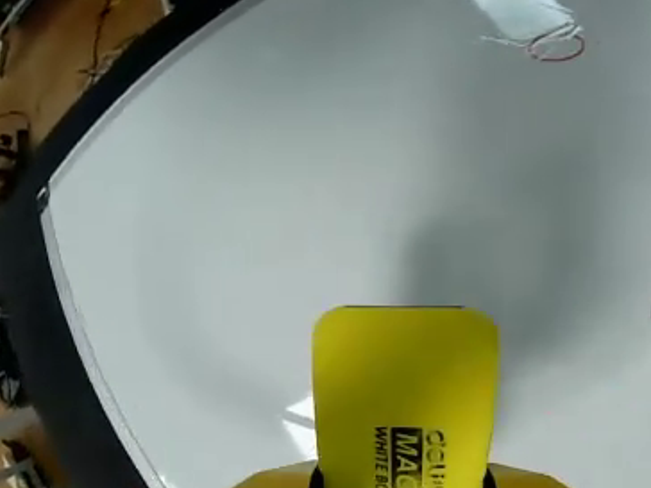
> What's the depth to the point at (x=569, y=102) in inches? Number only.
6.6
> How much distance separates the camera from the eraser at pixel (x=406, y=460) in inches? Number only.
3.2
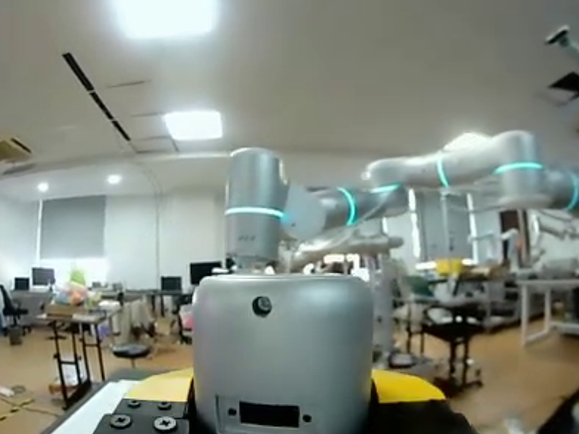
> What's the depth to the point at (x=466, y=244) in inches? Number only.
178.7
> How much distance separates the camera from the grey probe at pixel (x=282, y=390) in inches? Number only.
2.6
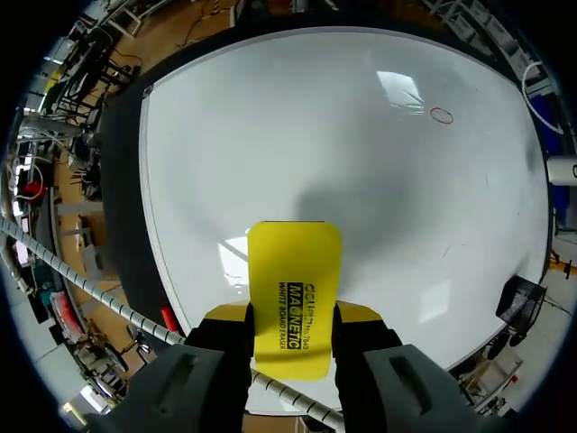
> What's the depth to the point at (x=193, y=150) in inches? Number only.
6.9
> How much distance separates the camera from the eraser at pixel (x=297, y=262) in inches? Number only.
3.6
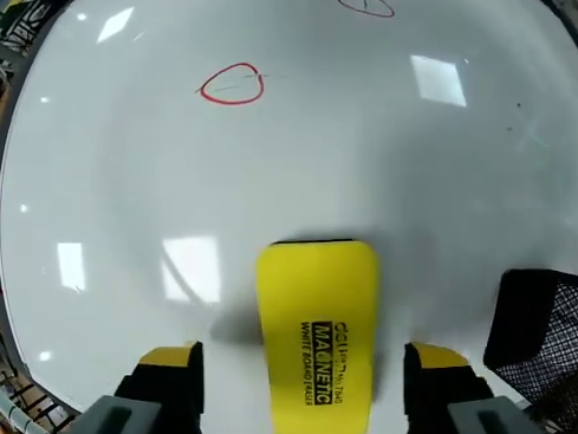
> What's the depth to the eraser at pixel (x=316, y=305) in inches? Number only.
3.7
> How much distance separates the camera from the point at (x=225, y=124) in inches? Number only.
5.1
